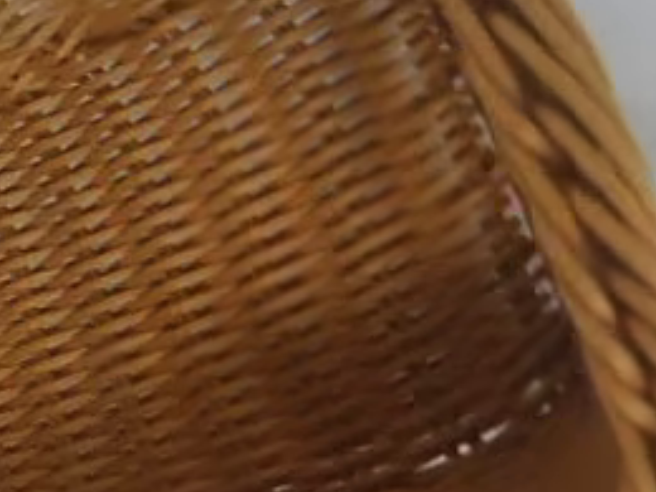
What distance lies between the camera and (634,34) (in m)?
0.299

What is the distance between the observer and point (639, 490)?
0.631 ft

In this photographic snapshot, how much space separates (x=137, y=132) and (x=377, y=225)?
7.3 centimetres

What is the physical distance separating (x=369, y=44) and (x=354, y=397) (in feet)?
0.275

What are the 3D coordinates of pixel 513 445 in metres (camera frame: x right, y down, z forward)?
(0.040, 0.044, 0.288)

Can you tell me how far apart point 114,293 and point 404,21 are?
0.102m

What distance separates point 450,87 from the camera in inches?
11.99

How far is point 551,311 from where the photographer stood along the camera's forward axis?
289 mm

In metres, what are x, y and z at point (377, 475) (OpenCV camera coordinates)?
(0.012, 0.054, 0.304)

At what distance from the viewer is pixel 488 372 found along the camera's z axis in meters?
0.294

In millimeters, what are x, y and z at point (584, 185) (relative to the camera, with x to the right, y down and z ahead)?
(38, -9, 201)

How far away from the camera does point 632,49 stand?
29.8 centimetres

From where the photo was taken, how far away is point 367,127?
312 mm

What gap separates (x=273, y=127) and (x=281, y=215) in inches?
0.87

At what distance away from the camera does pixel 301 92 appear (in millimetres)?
320

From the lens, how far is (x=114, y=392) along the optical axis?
337mm

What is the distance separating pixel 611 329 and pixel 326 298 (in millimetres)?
123
